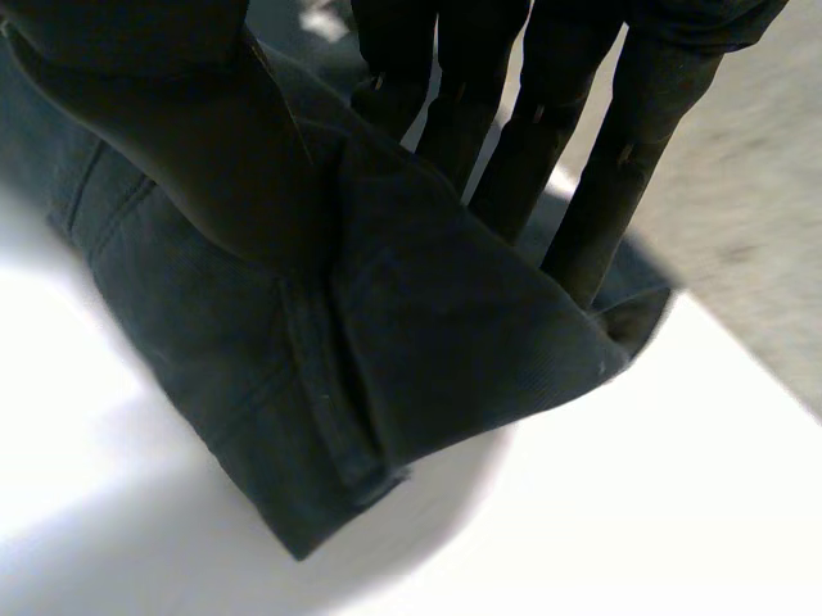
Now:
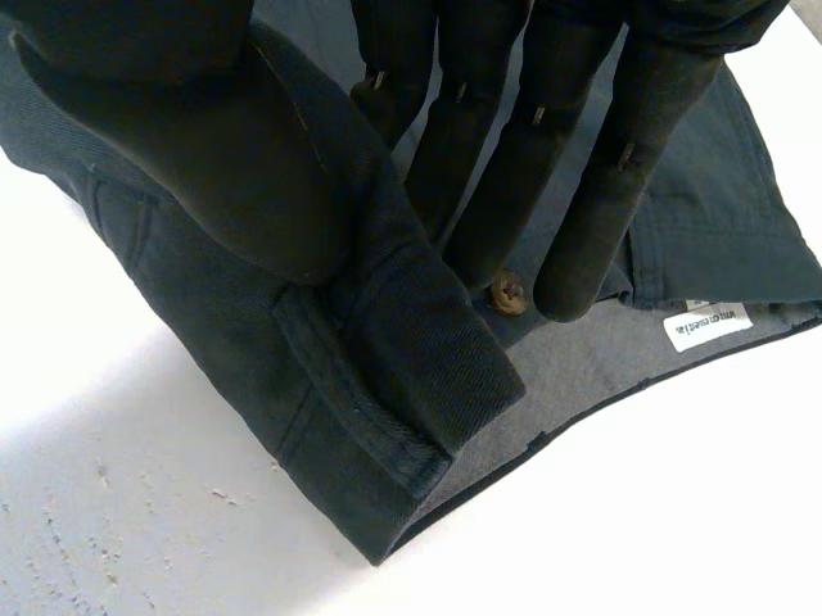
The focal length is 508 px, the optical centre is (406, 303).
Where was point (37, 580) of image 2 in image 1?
out of view
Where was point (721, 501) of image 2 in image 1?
out of view
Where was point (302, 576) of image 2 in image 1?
out of view
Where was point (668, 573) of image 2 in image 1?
out of view
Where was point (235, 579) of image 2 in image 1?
out of view
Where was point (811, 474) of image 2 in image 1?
out of view
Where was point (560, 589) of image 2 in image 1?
out of view
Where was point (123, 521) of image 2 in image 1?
out of view
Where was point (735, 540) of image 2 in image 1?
out of view
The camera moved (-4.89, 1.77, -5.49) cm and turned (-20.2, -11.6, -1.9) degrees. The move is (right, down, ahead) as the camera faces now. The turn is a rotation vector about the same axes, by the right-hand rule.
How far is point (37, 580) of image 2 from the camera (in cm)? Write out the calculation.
In image 1: out of view, so can't triangulate
Estimated depth ≈ 11.6 cm
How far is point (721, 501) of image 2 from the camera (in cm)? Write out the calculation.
In image 1: out of view, so can't triangulate
Estimated depth ≈ 21.3 cm
